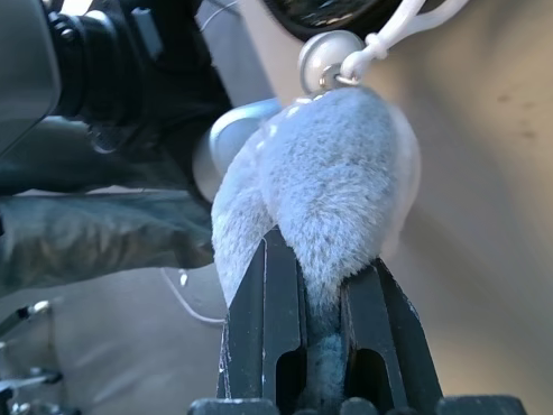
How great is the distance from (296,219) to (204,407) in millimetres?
54

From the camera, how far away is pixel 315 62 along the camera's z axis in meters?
0.14

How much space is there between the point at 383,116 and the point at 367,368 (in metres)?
0.06

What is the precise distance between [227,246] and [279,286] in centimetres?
3.3

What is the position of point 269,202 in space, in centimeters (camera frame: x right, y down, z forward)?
(-0.2, -0.1, 11.4)

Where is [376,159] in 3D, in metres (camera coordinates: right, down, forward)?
(0.024, -0.012, 0.107)

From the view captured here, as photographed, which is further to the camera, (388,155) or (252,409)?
(388,155)

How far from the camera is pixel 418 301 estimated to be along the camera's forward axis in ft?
0.52

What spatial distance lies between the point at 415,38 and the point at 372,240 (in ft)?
0.29

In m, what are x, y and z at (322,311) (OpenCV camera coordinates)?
(0.010, 0.022, 0.095)

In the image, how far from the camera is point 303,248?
10.0cm

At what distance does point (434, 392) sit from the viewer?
0.07 m

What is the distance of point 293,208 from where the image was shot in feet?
0.35

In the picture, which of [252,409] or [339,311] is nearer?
[252,409]

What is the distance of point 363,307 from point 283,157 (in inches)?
1.76

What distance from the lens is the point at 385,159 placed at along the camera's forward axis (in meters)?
0.11

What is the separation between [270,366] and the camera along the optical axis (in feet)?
0.24

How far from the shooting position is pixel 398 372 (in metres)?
0.07

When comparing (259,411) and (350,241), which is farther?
(350,241)

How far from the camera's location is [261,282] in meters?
0.10
